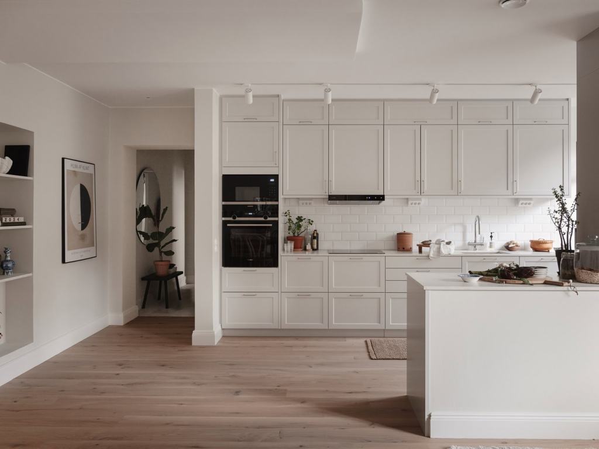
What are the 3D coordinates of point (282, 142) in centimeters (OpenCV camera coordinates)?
(-20, -94, 484)

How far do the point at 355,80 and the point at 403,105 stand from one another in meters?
1.01

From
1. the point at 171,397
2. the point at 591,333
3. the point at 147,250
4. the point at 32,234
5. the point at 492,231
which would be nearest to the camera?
the point at 591,333

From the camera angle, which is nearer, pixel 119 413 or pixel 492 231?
pixel 119 413

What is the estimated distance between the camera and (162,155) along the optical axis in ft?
22.6

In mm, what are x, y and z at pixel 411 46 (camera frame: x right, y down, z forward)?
(880, -1399, 3316)

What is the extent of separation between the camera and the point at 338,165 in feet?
16.1

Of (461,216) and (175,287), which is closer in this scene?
(461,216)

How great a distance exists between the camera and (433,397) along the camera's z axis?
2.60 m

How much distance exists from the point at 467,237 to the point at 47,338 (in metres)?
4.79

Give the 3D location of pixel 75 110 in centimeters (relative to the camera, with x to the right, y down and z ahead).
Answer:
(-237, -120, 446)

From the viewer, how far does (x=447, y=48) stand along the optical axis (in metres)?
3.37

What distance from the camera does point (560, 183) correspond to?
4.85 m

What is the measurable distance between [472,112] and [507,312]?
3022 millimetres

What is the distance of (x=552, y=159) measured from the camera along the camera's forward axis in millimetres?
4844

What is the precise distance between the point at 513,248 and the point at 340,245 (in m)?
2.07

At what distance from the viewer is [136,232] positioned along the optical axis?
587 cm

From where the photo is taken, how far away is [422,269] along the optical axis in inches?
188

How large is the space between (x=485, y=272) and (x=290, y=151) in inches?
104

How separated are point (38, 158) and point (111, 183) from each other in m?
1.33

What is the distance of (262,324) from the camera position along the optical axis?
4785 millimetres

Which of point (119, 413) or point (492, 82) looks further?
point (492, 82)

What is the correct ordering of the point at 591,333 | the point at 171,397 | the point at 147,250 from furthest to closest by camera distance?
the point at 147,250 > the point at 171,397 > the point at 591,333
